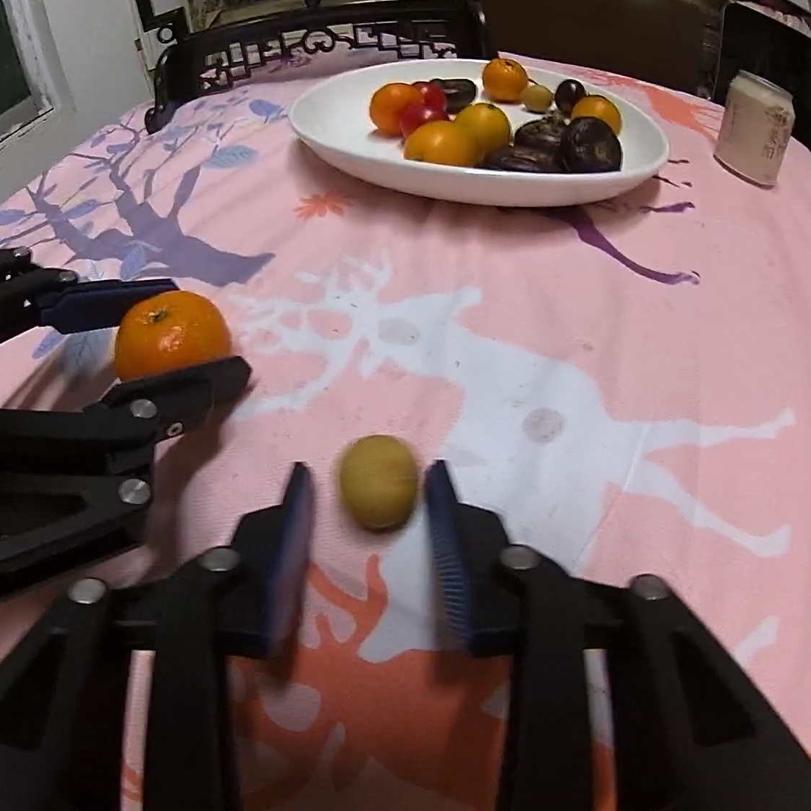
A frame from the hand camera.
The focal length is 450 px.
[request] To pick up the small yellow fruit at [380, 482], how wide is it across? It may not be in the frame, in which case answer "None".
[reply] 2.2 centimeters
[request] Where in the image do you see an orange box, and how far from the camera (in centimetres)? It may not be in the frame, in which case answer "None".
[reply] None
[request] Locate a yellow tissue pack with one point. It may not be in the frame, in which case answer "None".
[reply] None
